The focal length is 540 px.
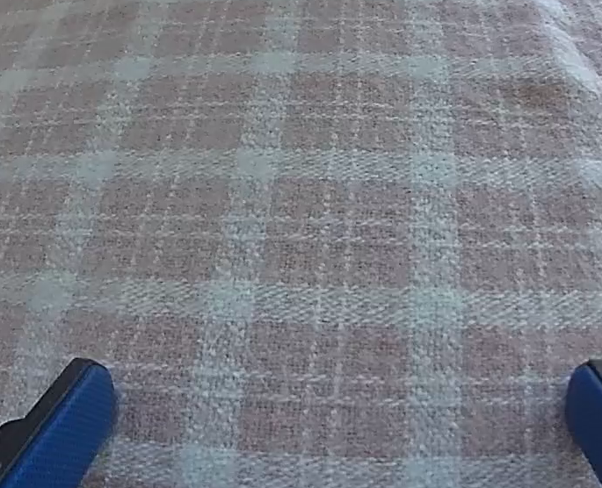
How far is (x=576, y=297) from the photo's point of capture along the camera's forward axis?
119 mm

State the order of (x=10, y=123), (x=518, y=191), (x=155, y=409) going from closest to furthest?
1. (x=155, y=409)
2. (x=518, y=191)
3. (x=10, y=123)

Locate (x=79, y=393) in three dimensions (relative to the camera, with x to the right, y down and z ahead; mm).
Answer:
(-43, 30, 97)

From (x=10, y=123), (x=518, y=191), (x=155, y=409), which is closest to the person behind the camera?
(x=155, y=409)

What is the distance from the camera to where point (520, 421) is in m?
0.107

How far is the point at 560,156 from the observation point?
13.9 centimetres

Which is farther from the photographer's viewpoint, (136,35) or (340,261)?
(136,35)

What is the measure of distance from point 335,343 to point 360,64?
0.088 m

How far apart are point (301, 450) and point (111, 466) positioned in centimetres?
4.3

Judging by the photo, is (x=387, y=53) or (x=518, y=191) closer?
(x=518, y=191)

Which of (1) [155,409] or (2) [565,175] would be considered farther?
(2) [565,175]

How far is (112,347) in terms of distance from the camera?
12.2cm

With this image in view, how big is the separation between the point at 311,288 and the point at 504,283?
0.046 m

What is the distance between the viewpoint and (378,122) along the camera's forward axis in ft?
0.485

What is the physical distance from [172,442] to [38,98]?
0.401ft

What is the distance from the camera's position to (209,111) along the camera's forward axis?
0.505ft

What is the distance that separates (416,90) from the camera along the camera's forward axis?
153mm

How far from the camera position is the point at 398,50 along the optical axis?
0.162 metres

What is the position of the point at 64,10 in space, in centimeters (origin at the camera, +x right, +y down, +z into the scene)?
(-9.6, -9.1, 18.7)

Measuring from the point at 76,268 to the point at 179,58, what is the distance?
0.254ft

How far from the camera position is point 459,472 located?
103 mm

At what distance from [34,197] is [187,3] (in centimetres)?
9.0

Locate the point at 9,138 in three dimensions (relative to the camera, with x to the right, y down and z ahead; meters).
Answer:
(-0.096, -0.033, 0.156)
